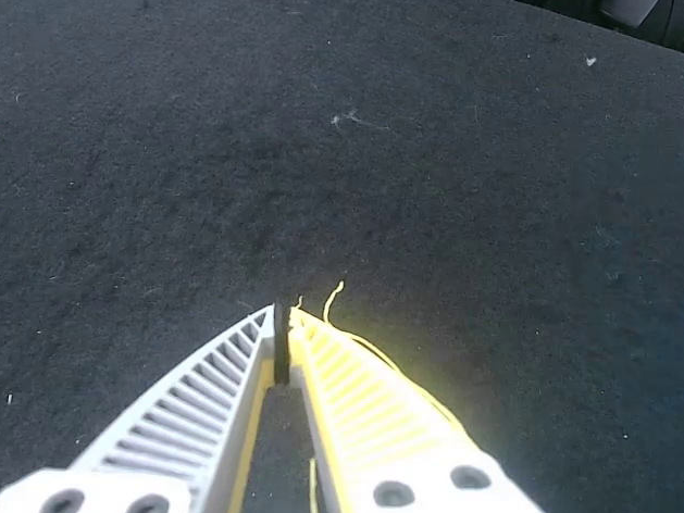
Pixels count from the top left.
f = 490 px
camera range to the surface at <162, 320> (mm) = 215
farther item, the surface at <63, 288> vs the surface at <431, 475> = surface at <63, 288>
straight-line distance the surface at <57, 70> to the surface at <162, 320> (mm) = 208
the surface at <57, 70> camera range (mm) = 316
farther item, the surface at <461, 346> vs the surface at <32, 49> = surface at <32, 49>
the surface at <515, 367> depth value (mm) = 216
